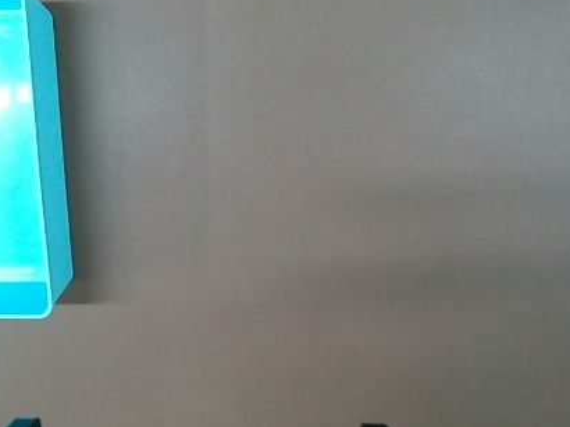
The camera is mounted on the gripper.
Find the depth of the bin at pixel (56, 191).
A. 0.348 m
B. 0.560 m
B

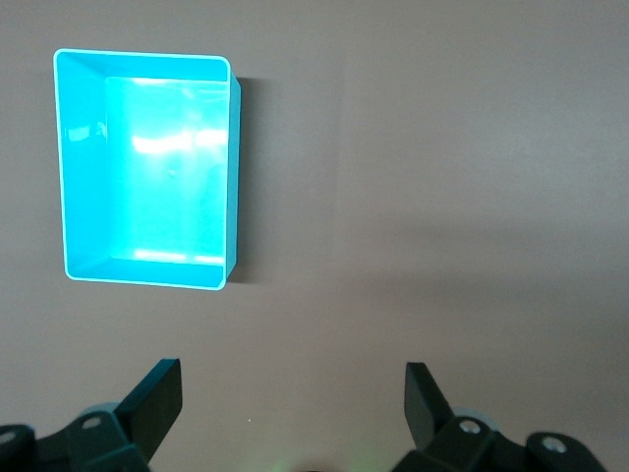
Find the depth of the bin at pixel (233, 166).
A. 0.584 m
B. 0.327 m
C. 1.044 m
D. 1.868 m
A

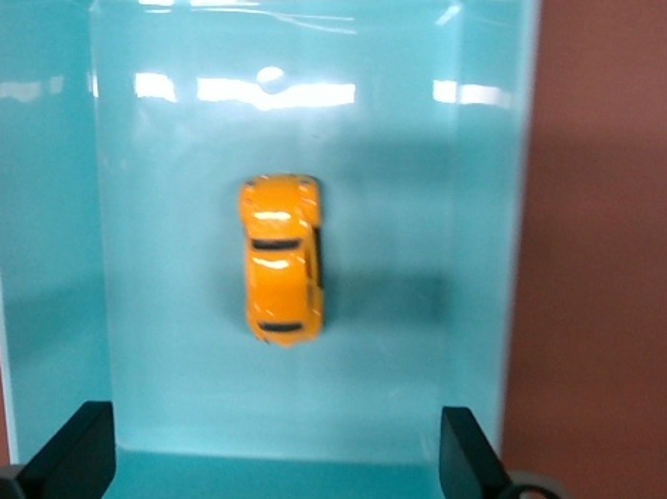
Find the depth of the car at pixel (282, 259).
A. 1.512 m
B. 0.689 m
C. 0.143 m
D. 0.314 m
D

